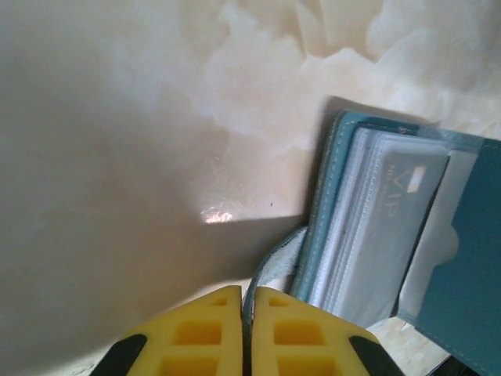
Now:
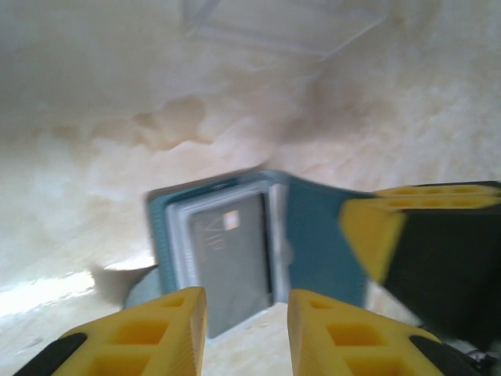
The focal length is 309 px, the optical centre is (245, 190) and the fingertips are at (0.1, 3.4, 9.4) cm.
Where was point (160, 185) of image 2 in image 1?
[301, 116]
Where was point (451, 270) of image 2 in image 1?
out of view
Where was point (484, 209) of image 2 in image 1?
out of view
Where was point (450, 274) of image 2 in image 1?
out of view
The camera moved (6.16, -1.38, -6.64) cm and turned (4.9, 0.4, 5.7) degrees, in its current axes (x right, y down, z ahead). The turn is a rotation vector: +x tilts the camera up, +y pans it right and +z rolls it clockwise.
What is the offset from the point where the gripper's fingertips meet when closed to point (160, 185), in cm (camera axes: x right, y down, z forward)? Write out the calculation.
In image 1: (301, 116)
Lens distortion: small
Corrected for the turn = (301, 116) rotated by (-4.9, -0.4, -5.7) degrees = (292, 139)
Parallax in x = 292 − 160 = 132 px
Pixels from centre = 292 − 245 = 47 px
Depth = (focal length × move right − pixels from centre × move ahead) / parallax = (309 × 6.16 − 47 × (-6.64)) / 132 = (1903.44 − (-312.08)) / 132 = 2215.52 / 132 = 16.8 cm
Right of the camera = (x − centre x) × depth / focal length = (160 − 245) × 16.8 / 309 = -4.6 cm
Down from the camera = (y − centre y) × depth / focal length = (185 − 190) × 16.8 / 309 = -0.3 cm
Offset = (right, down, depth) − fingertips = (-4.6, -0.3, 16.8) − (0.1, 3.4, 9.4) = (-4.7, -3.7, 7.4) cm
Between the fingers? no
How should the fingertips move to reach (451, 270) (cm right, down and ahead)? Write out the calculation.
In image 1: out of view, so can't triangulate
Depth by eye ≈ 11.5 cm
Right of the camera = (x − centre x) × depth / focal length = (451 − 245) × 11.5 / 309 = 7.7 cm
Down from the camera = (y − centre y) × depth / focal length = (270 − 190) × 11.5 / 309 = 3.0 cm
Offset = (right, down, depth) − fingertips = (7.7, 3.0, 11.5) − (0.1, 3.4, 9.4) = (7.6, -0.4, 2.1) cm
Between the fingers? no
